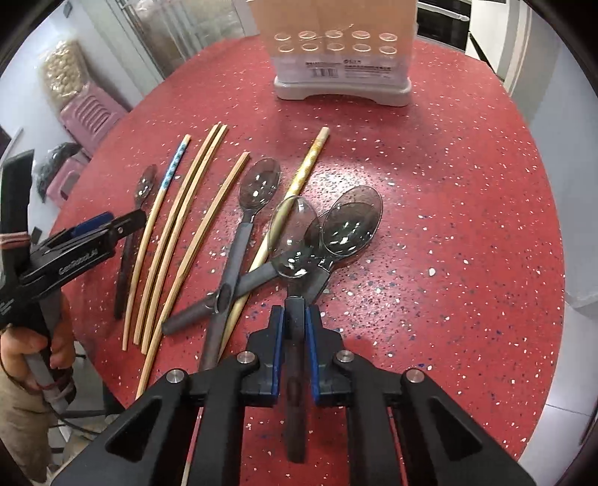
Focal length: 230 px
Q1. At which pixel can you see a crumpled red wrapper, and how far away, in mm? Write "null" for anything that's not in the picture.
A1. null

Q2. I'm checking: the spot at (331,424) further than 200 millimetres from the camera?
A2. No

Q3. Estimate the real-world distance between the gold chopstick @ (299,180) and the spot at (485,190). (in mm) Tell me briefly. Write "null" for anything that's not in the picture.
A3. Just about 160 millimetres.

